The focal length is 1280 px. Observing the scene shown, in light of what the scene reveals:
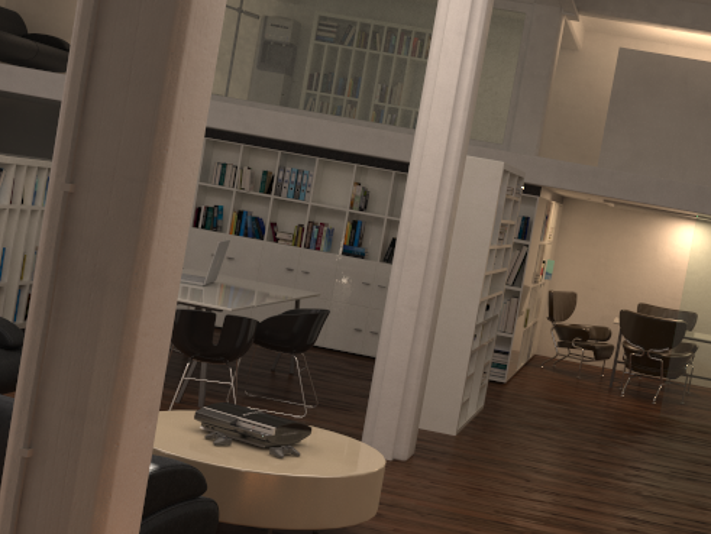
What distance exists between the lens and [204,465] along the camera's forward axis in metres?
7.32

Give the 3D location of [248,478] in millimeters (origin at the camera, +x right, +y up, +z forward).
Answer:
(-593, -1184, 7287)

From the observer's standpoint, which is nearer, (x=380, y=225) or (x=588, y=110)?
(x=380, y=225)

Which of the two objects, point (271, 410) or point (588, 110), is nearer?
point (271, 410)

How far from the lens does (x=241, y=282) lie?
47.2ft

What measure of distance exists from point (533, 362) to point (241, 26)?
6659mm

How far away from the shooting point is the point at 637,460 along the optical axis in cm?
1267

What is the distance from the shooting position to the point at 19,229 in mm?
13826

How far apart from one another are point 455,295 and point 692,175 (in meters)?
5.95

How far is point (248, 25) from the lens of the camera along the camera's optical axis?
17935 millimetres

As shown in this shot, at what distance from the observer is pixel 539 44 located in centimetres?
1684

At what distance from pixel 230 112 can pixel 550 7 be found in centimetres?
440

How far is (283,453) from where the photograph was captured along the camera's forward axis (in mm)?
7690

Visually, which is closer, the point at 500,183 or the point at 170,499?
the point at 170,499

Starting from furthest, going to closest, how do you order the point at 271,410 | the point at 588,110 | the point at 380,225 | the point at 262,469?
1. the point at 588,110
2. the point at 380,225
3. the point at 271,410
4. the point at 262,469

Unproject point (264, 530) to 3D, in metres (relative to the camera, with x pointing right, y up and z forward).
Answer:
(-0.57, -1.66, 8.19)

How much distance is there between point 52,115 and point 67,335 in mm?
18723

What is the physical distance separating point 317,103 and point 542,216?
343 centimetres

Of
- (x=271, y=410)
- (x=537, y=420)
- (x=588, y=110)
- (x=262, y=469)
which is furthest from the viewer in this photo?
(x=588, y=110)

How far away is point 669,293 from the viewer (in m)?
20.4

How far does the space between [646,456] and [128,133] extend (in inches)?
375

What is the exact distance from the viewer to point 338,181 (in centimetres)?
1740

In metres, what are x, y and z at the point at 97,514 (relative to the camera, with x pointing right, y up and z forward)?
(-0.91, -0.88, 4.67)
